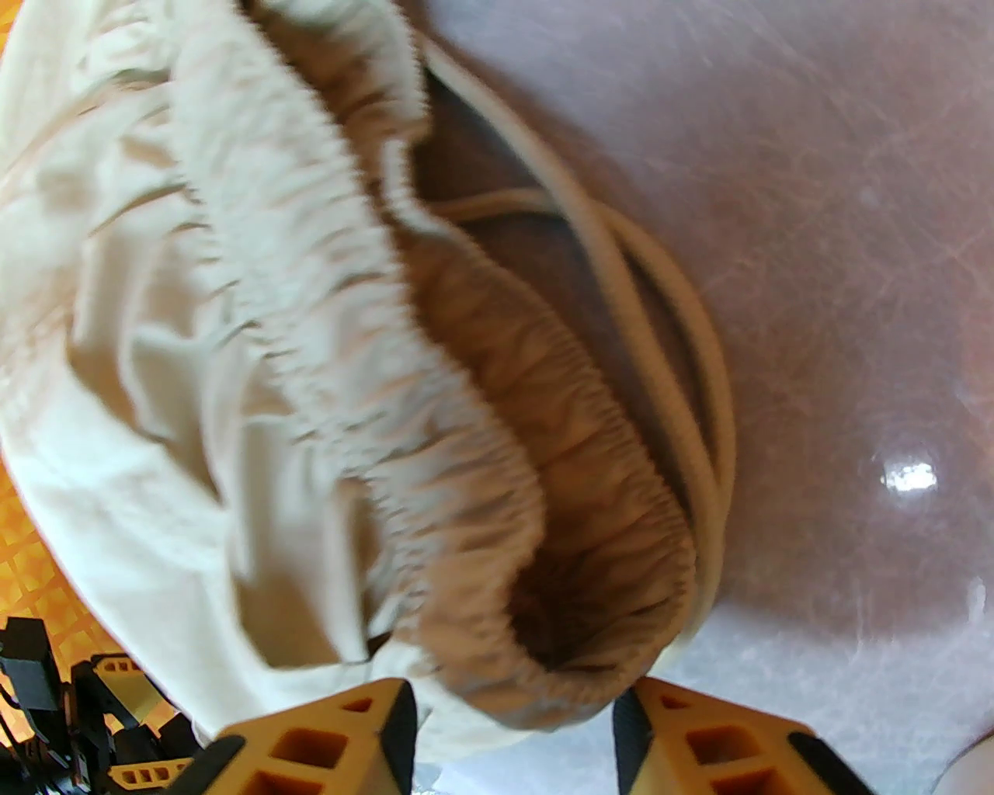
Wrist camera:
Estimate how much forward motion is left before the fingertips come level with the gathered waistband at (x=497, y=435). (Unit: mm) 18
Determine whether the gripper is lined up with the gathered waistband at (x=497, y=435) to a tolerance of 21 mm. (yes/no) No
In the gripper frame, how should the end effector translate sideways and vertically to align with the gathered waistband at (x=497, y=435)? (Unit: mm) 2 left, 43 up
